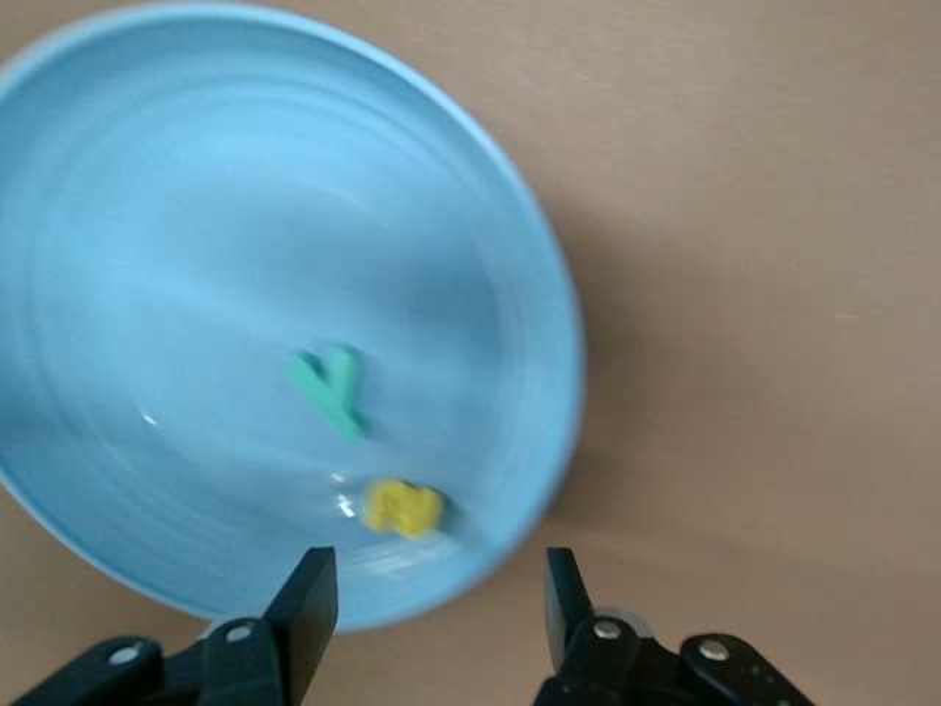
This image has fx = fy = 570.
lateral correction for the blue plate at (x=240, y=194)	Left
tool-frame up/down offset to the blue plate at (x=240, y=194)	0.11 meters up
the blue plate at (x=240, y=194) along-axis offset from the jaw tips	0.02 meters
